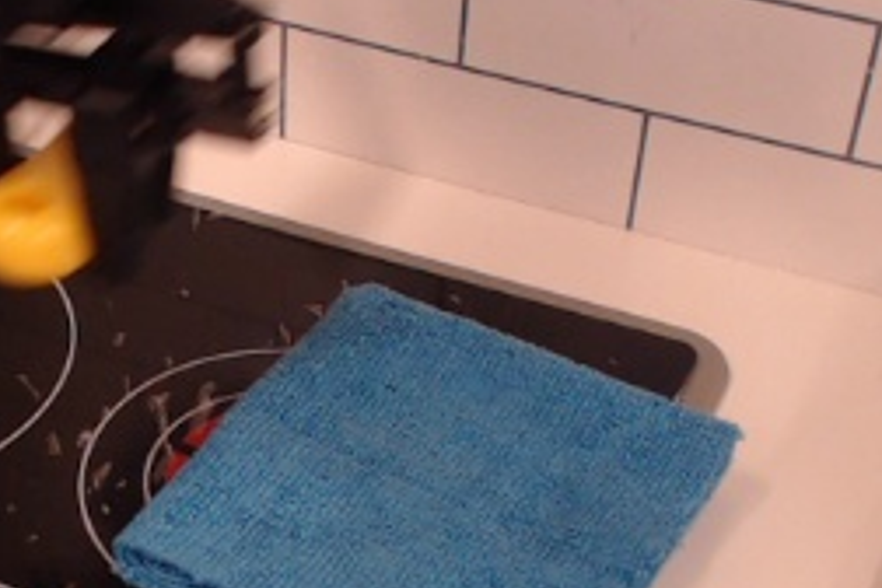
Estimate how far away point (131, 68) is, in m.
0.419
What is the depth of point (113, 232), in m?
0.442
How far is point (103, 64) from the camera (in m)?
0.422
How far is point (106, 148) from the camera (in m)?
0.425
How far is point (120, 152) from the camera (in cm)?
42.4
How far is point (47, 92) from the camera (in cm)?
43.3
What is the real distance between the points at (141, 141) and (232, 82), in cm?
2.2
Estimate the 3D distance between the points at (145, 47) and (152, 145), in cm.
2.0
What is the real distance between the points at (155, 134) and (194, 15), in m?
0.030
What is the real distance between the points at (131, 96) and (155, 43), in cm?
1.3
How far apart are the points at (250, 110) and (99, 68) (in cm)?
3.3
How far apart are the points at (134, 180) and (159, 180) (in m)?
0.030
